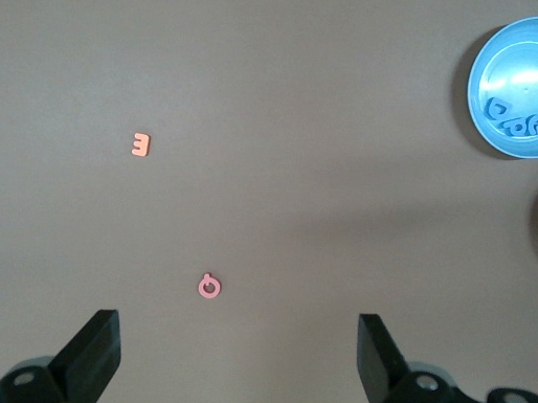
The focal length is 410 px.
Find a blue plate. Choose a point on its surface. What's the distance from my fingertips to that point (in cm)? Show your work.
Where the fingertips would meet: at (239, 332), depth ≈ 16.4 cm
Blue plate: at (532, 80), depth ≈ 59.1 cm
Forward = object depth - fingertip depth = 59.1 - 16.4 = 42.7 cm
Right of the fingertips ≈ 40.3 cm
Down from the fingertips ≈ -20.8 cm
Straight-line distance = sqrt(forward^2 + right^2 + down^2) = sqrt(42.7^2 + 40.3^2 + (-20.8)^2) = 62.3 cm
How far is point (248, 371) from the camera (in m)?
0.641
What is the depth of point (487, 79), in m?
0.589
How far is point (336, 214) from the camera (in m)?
0.614
